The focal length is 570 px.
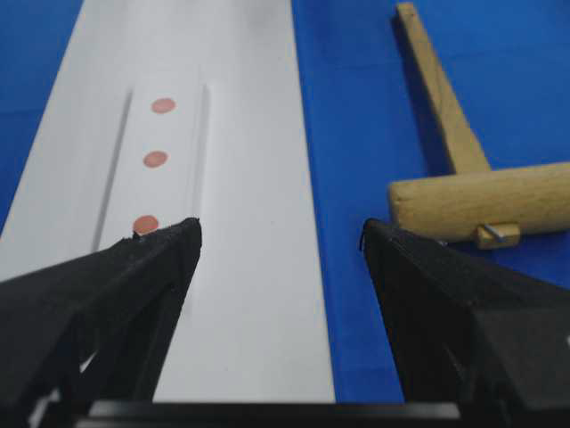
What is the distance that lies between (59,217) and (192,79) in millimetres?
156

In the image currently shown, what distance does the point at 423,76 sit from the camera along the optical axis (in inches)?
17.91

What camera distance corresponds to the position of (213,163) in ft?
1.413

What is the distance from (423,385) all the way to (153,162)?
1.047 feet

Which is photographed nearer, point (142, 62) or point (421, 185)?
point (421, 185)

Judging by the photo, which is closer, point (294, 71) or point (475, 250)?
point (475, 250)

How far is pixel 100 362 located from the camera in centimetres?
12.9

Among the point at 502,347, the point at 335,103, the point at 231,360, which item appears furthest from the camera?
the point at 335,103

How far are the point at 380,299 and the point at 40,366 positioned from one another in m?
0.092

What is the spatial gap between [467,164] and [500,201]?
0.138 ft

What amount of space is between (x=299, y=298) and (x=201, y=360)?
0.225 ft

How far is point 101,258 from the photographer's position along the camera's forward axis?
12.2 cm

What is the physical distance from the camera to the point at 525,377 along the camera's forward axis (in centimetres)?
8.7

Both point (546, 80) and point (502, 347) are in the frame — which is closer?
point (502, 347)

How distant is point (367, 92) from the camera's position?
473mm

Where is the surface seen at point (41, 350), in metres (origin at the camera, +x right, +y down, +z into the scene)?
(-0.037, 0.022, 0.089)

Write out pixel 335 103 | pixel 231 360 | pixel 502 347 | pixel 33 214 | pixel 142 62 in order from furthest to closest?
pixel 142 62 > pixel 335 103 > pixel 33 214 > pixel 231 360 > pixel 502 347

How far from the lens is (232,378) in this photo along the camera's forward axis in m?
0.315

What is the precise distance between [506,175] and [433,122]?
0.348 ft

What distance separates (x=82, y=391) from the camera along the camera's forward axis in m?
0.098

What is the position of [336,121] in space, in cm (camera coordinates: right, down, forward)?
(4.8, -7.1, 45.2)

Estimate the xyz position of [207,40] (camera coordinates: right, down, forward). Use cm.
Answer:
(-6.5, -16.3, 54.3)

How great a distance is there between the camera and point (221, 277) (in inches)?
14.19
